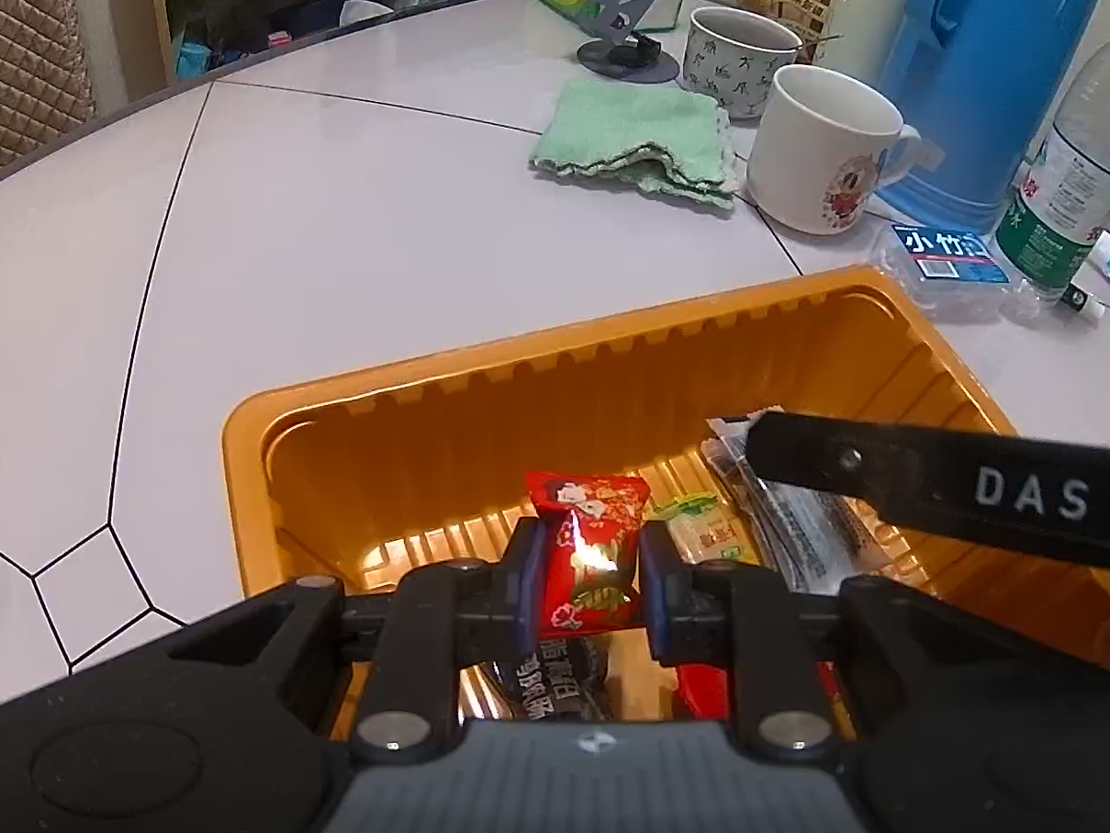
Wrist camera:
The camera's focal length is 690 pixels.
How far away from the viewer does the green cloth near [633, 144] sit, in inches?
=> 15.8in
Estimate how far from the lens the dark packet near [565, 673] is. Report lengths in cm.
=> 20.2cm
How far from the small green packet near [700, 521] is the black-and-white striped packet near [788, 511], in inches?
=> 1.3in
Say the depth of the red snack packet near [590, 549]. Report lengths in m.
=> 0.143m
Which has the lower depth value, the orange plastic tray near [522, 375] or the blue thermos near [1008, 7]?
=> The orange plastic tray
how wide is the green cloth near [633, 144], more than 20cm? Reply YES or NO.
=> NO
